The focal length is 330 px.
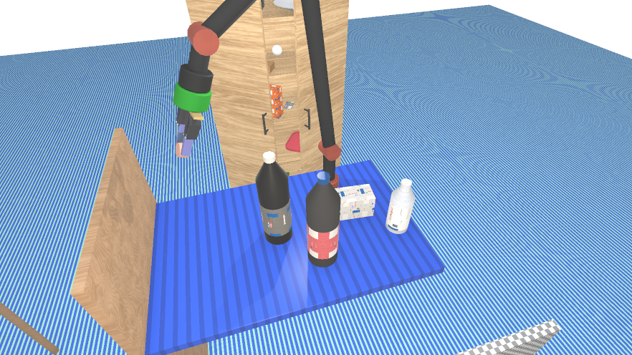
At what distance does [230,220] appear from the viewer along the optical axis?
1.09 metres

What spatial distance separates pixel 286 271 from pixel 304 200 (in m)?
0.29

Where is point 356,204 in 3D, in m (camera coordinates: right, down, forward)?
(0.128, 0.085, 1.050)

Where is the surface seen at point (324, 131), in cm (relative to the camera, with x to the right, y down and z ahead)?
(2.8, -14.3, 103.6)

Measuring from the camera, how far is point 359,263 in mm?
965

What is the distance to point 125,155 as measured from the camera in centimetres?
93.3

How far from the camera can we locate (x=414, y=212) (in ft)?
7.03

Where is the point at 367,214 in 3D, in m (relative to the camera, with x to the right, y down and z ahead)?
(0.170, 0.121, 1.092)

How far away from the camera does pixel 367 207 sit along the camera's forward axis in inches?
42.06

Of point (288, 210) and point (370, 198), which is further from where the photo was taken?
point (370, 198)

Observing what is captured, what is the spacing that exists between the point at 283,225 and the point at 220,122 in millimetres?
1011

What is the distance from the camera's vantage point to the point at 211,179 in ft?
7.86

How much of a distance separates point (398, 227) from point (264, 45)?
93.2 cm

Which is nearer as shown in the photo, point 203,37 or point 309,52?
point 203,37

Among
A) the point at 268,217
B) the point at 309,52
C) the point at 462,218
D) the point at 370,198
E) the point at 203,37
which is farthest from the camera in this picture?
the point at 462,218

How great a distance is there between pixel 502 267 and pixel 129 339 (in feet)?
5.96

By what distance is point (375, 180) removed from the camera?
4.045 feet

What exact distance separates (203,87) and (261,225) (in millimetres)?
486

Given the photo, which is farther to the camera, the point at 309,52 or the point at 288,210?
the point at 288,210

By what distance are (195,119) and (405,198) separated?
0.60 meters

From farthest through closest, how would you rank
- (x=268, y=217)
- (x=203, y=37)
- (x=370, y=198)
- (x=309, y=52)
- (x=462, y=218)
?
(x=462, y=218) → (x=370, y=198) → (x=268, y=217) → (x=309, y=52) → (x=203, y=37)

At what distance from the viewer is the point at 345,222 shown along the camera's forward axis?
1080 millimetres

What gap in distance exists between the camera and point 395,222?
1.01 m
